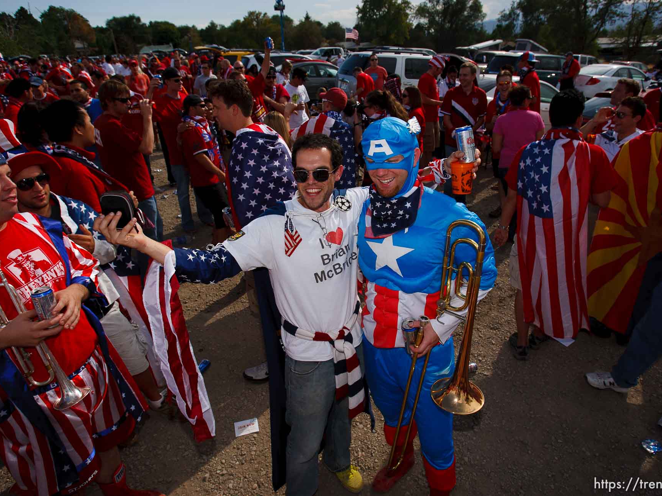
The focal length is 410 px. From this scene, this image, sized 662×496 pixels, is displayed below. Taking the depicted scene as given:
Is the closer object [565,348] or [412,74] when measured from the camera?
[565,348]

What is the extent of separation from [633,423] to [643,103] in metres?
3.25

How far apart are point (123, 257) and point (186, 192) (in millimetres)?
3791

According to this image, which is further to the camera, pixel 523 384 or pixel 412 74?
pixel 412 74

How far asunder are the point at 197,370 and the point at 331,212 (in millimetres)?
1133

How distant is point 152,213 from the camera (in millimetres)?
5179

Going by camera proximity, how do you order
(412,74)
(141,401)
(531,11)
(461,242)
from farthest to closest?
(531,11)
(412,74)
(141,401)
(461,242)

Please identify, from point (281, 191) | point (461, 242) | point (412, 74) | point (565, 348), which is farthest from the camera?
point (412, 74)

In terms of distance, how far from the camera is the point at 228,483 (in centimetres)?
300

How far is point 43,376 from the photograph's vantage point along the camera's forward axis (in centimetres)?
223

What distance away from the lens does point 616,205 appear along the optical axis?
12.8 ft

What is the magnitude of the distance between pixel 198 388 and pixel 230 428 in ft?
4.73

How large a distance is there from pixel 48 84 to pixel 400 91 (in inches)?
375

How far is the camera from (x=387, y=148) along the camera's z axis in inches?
81.1

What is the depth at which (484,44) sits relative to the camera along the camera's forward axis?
110 feet

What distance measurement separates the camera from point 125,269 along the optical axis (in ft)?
10.1

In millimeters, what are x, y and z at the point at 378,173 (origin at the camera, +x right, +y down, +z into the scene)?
(251, -390, 2122)

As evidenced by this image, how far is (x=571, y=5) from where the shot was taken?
3620 centimetres

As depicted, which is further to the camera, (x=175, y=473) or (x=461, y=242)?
(x=175, y=473)

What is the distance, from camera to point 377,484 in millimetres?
2861

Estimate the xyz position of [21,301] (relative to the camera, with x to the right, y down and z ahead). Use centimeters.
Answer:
(-155, 27, 208)

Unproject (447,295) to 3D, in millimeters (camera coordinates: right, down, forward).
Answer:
(636, 260, 2198)

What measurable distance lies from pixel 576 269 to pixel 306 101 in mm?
7733
